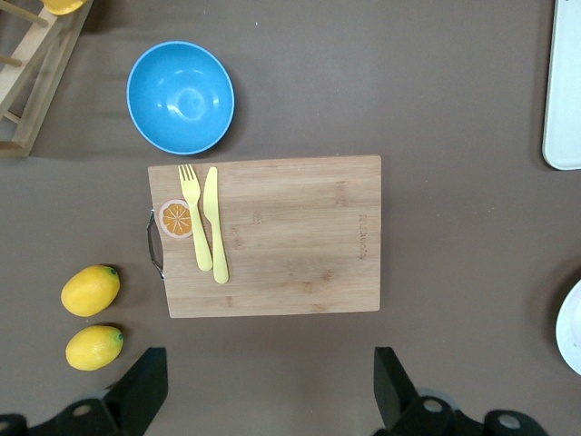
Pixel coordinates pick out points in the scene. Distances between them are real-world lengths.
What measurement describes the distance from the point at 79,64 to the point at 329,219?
1.334 ft

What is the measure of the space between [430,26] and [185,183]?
15.47 inches

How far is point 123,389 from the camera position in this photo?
0.116 m

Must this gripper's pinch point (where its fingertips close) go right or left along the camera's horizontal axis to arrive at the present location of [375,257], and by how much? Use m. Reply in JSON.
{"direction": "right", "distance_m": 0.132}

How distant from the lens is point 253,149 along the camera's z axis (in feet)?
1.644

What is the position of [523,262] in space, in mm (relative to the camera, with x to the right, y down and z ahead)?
(352, 61, 534)

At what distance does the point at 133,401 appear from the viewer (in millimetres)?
119

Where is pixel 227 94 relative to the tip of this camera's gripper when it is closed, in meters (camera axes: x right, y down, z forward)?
(-0.075, -0.226, 0.288)

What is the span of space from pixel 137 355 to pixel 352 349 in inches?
14.06

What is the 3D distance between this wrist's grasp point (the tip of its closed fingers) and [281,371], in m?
0.460

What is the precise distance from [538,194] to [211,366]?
57.5cm

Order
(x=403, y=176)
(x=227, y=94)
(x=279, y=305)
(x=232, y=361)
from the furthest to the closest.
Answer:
1. (x=232, y=361)
2. (x=279, y=305)
3. (x=403, y=176)
4. (x=227, y=94)

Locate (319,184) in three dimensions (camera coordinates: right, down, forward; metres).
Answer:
(0.036, -0.052, 0.499)

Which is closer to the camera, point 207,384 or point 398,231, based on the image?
point 398,231

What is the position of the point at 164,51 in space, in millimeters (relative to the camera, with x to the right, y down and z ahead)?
(-159, -211, 432)

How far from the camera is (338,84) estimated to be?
1.570 feet

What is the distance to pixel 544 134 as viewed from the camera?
486 millimetres

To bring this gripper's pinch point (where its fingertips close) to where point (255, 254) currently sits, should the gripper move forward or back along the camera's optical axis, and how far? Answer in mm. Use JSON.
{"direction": "forward", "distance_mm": 361}

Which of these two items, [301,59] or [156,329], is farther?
[156,329]

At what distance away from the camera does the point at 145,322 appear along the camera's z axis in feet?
1.865

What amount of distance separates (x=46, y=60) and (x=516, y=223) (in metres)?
0.699

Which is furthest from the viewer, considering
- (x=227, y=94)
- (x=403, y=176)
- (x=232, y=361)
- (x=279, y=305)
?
(x=232, y=361)

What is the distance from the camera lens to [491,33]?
46.1 cm

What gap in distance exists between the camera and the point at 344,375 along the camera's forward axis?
0.585 m

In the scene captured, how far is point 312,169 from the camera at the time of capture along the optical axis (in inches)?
19.45

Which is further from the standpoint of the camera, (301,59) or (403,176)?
(403,176)

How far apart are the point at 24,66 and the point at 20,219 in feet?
0.754
